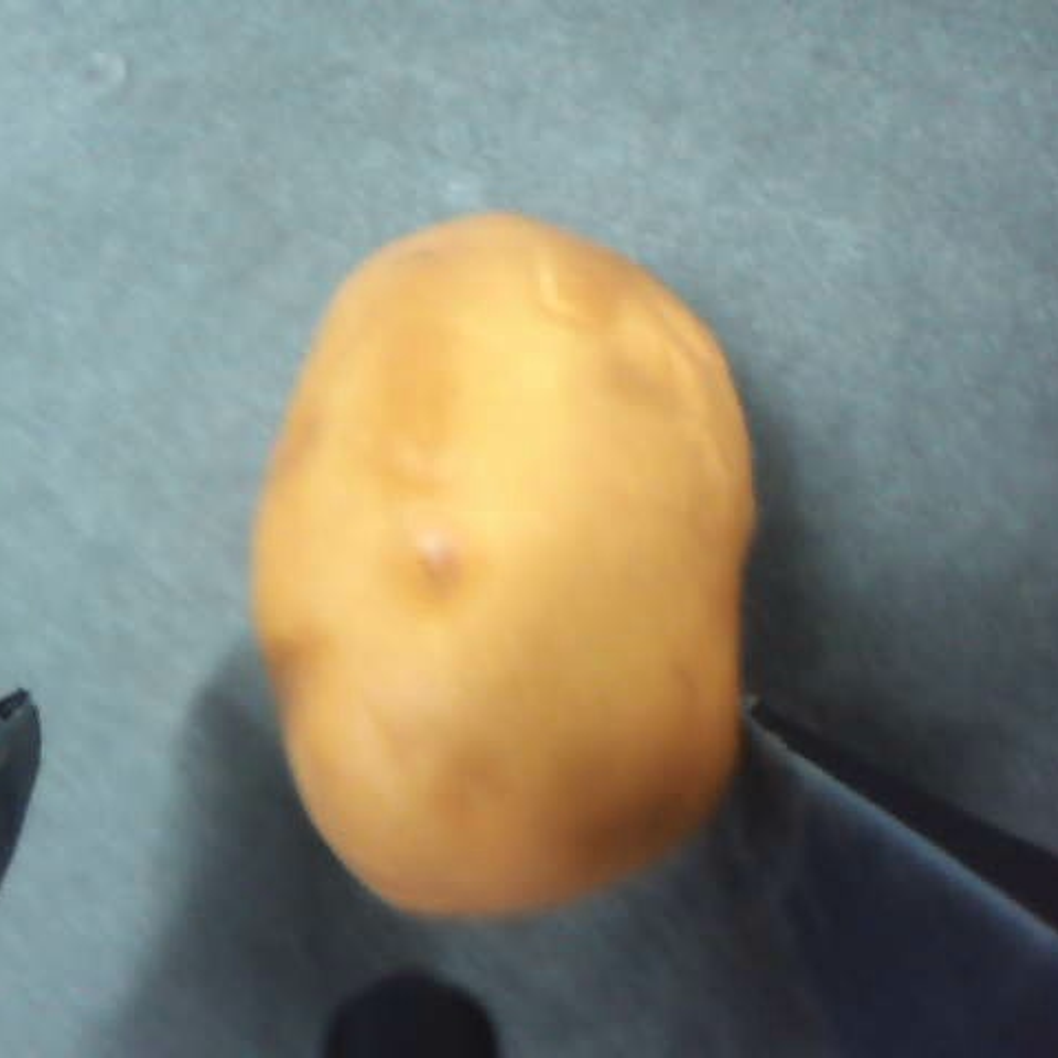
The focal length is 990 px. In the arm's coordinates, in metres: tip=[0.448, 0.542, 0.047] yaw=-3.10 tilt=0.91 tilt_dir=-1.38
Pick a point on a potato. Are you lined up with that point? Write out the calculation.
Potato: pixel (505, 523)
Spot straight below the gripper: (398, 717)
Offset right in the picture ≈ 0.018 m
Offset up in the picture ≈ 0.006 m
Picture right, in the arm's axes = (cos(yaw), sin(yaw)) = (cos(-3.10), sin(-3.10)) = (-0.999, -0.042)
Picture up, in the arm's axes = (-sin(yaw), cos(yaw)) = (0.042, -0.999)
Move = offset right × picture right + offset up × picture up = 0.018 × (-0.999, -0.042) + 0.006 × (0.042, -0.999) = (-0.018, -0.007) m
Goal = tip + move = (0.448, 0.542) + (-0.018, -0.007) = (0.430, 0.535) m
Length of the move = √((-0.018)² + (-0.007)²) = 0.019 m
Lined up (within 0.02 m)? 0.019 < 0.02, so yes
